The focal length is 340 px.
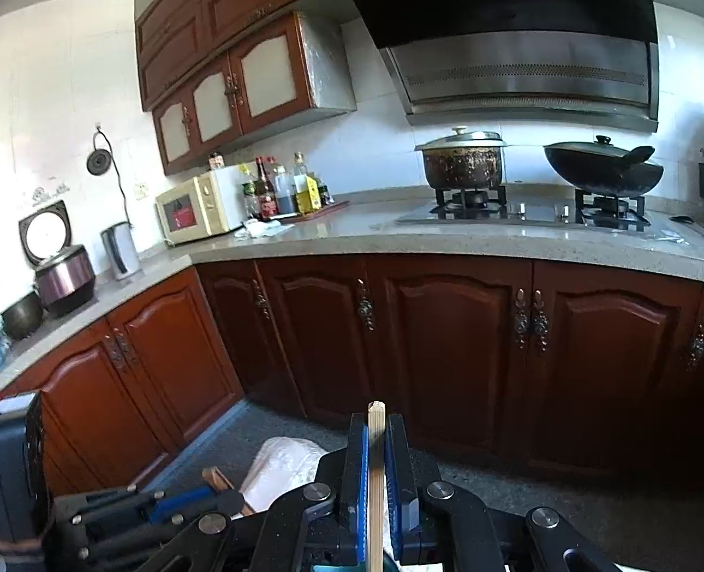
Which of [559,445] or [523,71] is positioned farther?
[523,71]

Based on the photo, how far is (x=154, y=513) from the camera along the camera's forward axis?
14.3 centimetres

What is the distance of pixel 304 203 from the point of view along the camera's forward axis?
1234mm

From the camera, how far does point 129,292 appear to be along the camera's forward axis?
99.7 centimetres

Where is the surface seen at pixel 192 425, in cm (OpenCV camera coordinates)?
(-68.9, 56.6, 122.3)

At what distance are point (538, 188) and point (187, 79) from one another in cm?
155.5

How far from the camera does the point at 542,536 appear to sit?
5.1 cm

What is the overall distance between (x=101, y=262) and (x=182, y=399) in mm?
799

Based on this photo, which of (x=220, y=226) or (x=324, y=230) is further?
(x=220, y=226)

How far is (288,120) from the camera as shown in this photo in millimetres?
1149

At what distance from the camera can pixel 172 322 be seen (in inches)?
45.29

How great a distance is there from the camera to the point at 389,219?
886 millimetres

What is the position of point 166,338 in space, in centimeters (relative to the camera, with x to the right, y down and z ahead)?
(-70.5, 17.2, 112.9)

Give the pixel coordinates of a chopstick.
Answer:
[376, 498]

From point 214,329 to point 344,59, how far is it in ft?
3.996

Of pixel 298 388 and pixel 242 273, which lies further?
pixel 298 388

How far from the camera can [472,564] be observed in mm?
47

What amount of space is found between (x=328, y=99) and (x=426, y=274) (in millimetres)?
764
